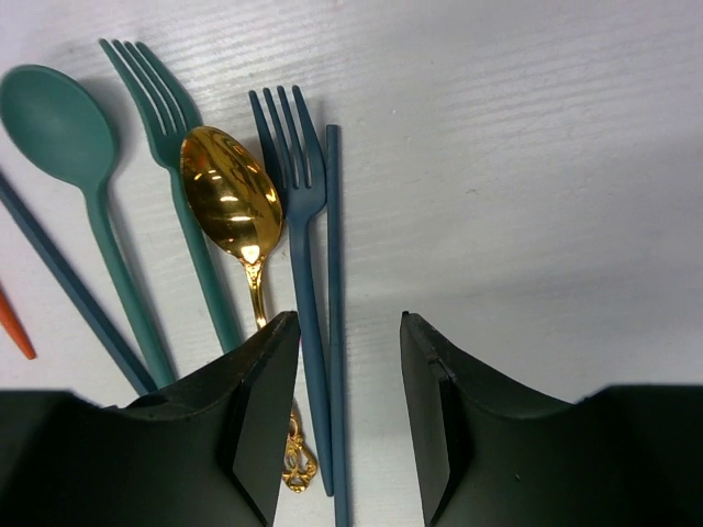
distance camera to the teal spoon near 55,121 (millimetres) ... 155
distance camera to the point at 700,209 (millimetres) ... 144
distance camera to the teal fork near 165,110 (millimetres) ... 152
distance camera to the blue-grey fork near 305,202 (millimetres) ... 160
distance camera to the gold spoon near 225,192 (millimetres) ... 145
distance camera to the point at 37,90 (millimetres) ... 150
sensor-to-blue-grey chopstick near 333,220 distance (millimetres) ... 160
